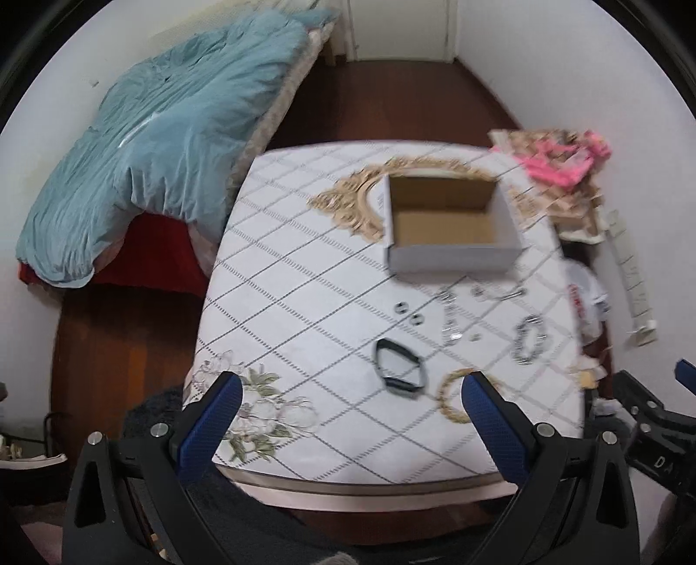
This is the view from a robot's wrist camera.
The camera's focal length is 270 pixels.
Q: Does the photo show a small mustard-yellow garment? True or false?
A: False
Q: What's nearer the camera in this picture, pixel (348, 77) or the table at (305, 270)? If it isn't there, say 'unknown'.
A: The table at (305, 270) is in front.
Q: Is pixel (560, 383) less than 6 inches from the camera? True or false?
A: False
